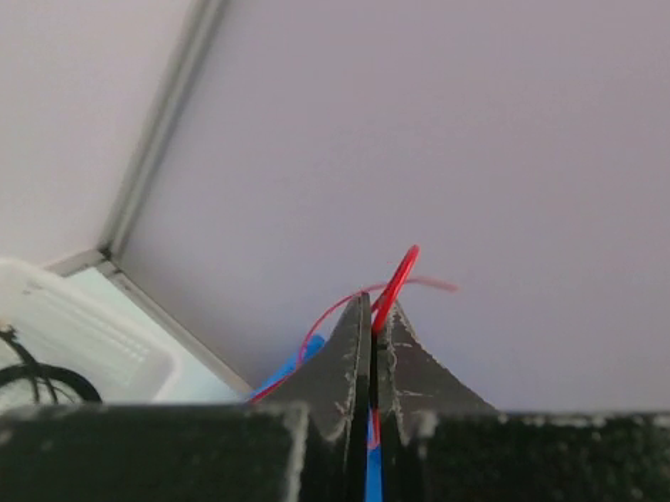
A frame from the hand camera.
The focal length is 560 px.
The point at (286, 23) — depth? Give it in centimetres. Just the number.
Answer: 70.3
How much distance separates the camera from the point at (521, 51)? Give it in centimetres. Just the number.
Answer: 59.3
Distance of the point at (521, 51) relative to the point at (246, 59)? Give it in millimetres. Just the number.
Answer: 357
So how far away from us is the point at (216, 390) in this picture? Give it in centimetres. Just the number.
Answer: 82.7
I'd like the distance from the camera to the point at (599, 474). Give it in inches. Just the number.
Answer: 1.2
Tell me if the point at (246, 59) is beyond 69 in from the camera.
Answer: Nope
